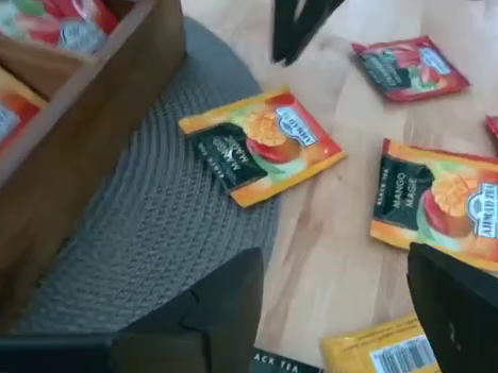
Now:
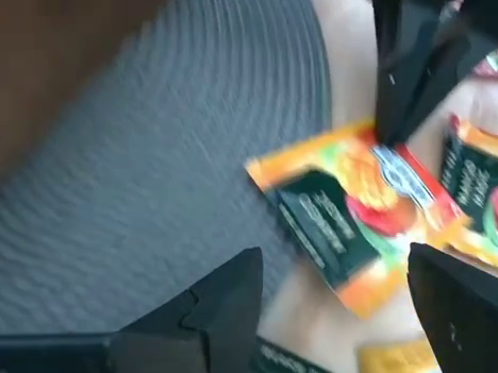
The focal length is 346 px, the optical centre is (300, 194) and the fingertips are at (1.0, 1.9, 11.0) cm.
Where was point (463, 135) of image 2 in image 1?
[394, 153]
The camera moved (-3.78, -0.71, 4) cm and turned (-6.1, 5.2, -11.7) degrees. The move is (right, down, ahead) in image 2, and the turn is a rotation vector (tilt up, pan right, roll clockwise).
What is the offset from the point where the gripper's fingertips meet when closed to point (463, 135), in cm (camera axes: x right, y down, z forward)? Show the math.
In image 1: (394, 153)
Lens distortion: small
Without the rotation = (394, 153) rotated by (6.1, -5.2, 11.7) degrees = (372, 133)
Disparity in x = 372 - 463 = -91 px
Pixels from centre = 372 - 300 = 72 px
Depth = (focal length * move right - pixels from centre * move ahead) / disparity = (346 * (-3.78) - 72 * 4) / (-91) = (-1307.88 - 288) / (-91) = -1595.88 / (-91) = 17.5 cm
Right of the camera = (x - centre x) * depth / focal length = (463 - 300) * 17.5 / 346 = 8.2 cm
Down from the camera = (y - centre y) * depth / focal length = (135 - 194) * 17.5 / 346 = -3.0 cm
Offset = (right, down, depth) - fingertips = (8.2, -3.0, 17.5) - (1.0, 1.9, 11.0) = (7.2, -4.9, 6.5) cm
Would the fingertips close on that exact spot? no
